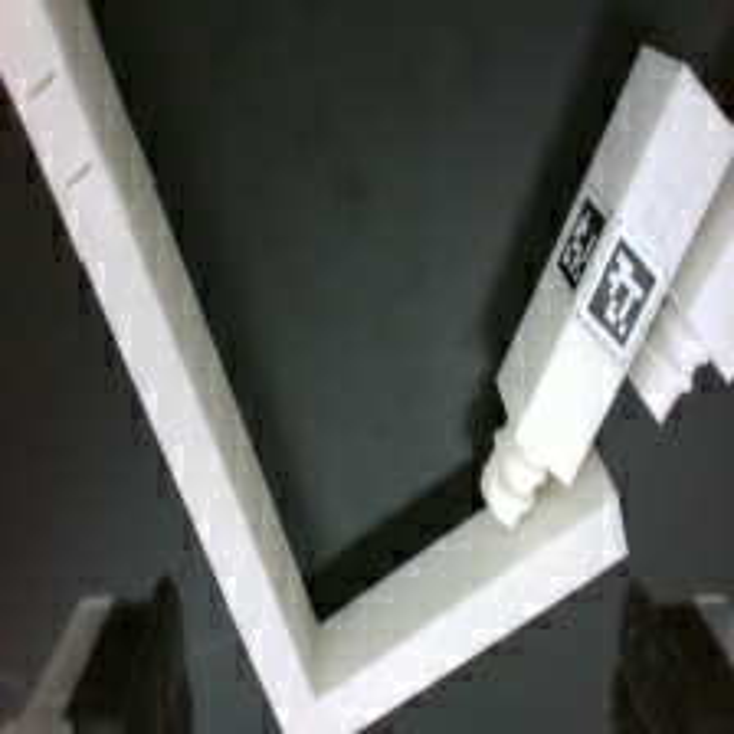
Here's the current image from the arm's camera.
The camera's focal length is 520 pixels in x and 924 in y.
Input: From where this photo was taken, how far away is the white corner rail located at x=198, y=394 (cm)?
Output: 21.5
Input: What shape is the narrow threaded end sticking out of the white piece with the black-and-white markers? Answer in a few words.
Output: A ridged, screw-like cylinder
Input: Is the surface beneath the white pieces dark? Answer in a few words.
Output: Yes, it is dark.
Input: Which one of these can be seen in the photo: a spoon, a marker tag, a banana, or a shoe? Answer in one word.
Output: Tag
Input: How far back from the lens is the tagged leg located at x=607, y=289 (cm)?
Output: 20.8
